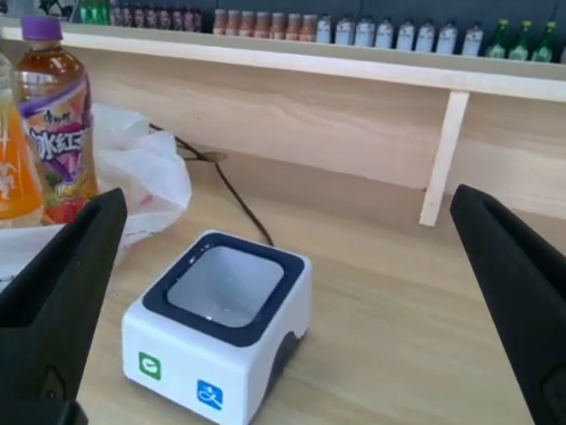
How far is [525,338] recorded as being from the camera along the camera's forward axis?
0.296ft

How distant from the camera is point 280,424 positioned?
273mm

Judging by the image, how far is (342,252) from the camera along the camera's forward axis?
0.46 metres

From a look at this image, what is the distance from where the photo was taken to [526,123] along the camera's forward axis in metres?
0.51

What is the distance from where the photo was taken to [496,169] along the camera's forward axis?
54.5 centimetres

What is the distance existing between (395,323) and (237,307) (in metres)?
0.15

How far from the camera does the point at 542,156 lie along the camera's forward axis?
51.8 cm

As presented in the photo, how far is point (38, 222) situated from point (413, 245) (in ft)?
1.37

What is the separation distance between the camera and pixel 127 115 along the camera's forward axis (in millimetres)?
456

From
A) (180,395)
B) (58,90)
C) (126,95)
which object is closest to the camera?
(180,395)

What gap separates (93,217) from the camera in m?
0.10

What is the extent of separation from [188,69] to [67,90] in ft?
1.09

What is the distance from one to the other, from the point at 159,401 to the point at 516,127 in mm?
483

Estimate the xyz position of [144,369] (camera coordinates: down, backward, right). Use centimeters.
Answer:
(10.4, -27.6, -9.2)

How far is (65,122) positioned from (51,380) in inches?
13.56

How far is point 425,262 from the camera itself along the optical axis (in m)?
0.44

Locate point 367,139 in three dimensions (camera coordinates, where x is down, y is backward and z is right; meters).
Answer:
(-0.102, -0.603, 0.117)

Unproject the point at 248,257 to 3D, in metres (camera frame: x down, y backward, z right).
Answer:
(0.034, -0.319, -0.027)

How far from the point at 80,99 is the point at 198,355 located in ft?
0.83

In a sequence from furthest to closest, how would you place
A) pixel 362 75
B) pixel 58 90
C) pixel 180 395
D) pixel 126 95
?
pixel 126 95 → pixel 362 75 → pixel 58 90 → pixel 180 395

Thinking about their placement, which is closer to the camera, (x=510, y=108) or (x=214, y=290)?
(x=214, y=290)

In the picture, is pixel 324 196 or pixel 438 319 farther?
pixel 324 196
